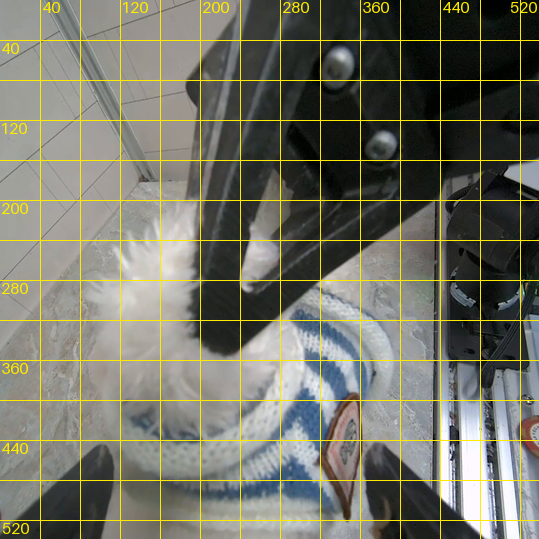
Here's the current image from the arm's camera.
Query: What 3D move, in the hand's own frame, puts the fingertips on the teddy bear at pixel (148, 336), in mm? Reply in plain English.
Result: The displacement from the fingertips to the teddy bear at pixel (148, 336) in the end-effector frame is 18 mm to the left, 51 mm up and 9 mm back.
